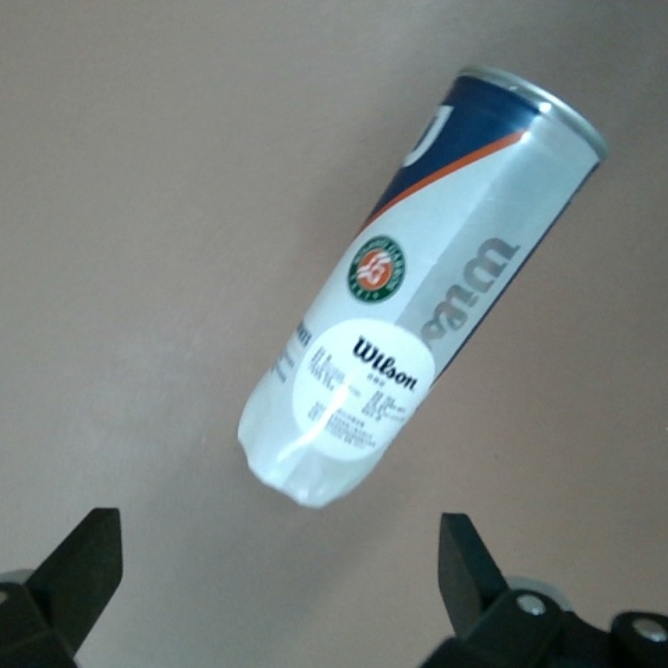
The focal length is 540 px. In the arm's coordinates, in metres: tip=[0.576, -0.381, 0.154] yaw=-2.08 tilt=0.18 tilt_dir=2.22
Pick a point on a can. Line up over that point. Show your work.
Can: pixel (503, 153)
Where the gripper would land: (306, 425)
Gap right in the image ≈ 0.081 m
Gap up in the image ≈ 0.118 m
Image right, in the arm's axes = (cos(yaw), sin(yaw)) = (cos(-2.08), sin(-2.08)) = (-0.487, -0.873)
Image up, in the arm's axes = (-sin(yaw), cos(yaw)) = (0.873, -0.487)
Move = gap right * image right + gap up * image up = 0.081 * (-0.487, -0.873) + 0.118 * (0.873, -0.487) = (0.064, -0.128) m
Target = tip + move = (0.576, -0.381) + (0.064, -0.128) = (0.640, -0.509) m
Length of the move = sqrt(0.064^2 + (-0.128)^2) = 0.143 m
Lined up before moving (within 0.02 m)? 0.143 >= 0.02, so no
